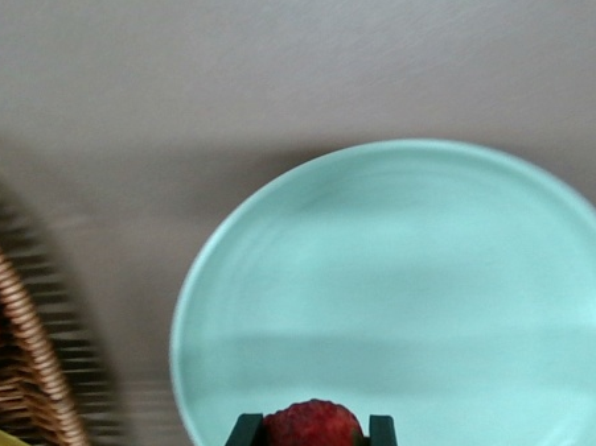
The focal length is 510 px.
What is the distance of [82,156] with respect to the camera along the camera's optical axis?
0.742 feet

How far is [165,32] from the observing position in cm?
20.9

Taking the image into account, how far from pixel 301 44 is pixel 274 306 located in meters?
0.110

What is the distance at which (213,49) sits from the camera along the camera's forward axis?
8.20 inches

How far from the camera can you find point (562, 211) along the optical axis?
7.40 inches

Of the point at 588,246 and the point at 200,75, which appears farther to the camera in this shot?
the point at 200,75

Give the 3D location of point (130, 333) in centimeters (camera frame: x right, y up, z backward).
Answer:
(-7.9, -5.2, -24.7)

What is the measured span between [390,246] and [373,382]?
0.221 ft

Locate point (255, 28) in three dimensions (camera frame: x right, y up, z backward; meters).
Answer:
(-0.016, 0.075, -0.204)

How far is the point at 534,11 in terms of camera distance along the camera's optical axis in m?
0.189

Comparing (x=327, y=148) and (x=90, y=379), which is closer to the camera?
(x=327, y=148)

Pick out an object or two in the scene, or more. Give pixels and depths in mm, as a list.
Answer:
- brown wicker basket (17, 312): 209 mm
- pale mint-green plate (447, 297): 218 mm

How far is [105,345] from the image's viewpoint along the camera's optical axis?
25.0cm

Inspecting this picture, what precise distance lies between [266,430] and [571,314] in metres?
0.142

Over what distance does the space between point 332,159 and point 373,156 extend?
0.015m

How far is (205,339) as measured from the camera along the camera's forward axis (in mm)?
223

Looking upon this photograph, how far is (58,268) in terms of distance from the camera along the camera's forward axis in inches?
9.51

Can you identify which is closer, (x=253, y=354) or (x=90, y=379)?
(x=253, y=354)
